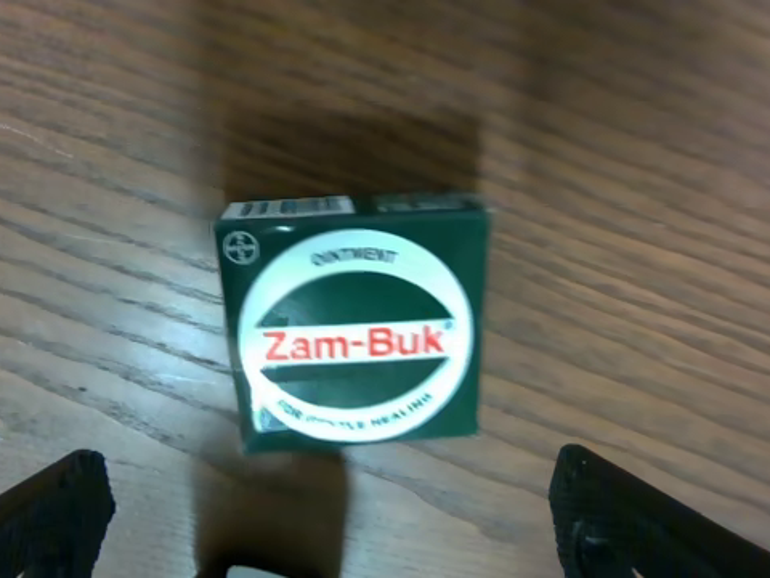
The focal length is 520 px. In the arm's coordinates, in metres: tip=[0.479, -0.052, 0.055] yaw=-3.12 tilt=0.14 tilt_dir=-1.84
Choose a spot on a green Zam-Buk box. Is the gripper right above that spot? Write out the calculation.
Green Zam-Buk box: pixel (353, 272)
Spot straight below the gripper: (307, 382)
Offset right in the image ≈ 0.011 m
Offset up in the image ≈ 0.029 m
Image right, in the arm's axes = (cos(yaw), sin(yaw)) = (cos(-3.12), sin(-3.12)) = (-1.000, -0.022)
Image up, in the arm's axes = (-sin(yaw), cos(yaw)) = (0.022, -1.000)
Move = offset right × image right + offset up × image up = 0.011 × (-1.000, -0.022) + 0.029 × (0.022, -1.000) = (-0.010, -0.029) m
New position = tip + move = (0.479, -0.052) + (-0.010, -0.029) = (0.469, -0.081) m
Length of the move = √((-0.010)² + (-0.029)²) = 0.031 m
Lined up (within 0.02 m)? 0.031 ≥ 0.02, so no
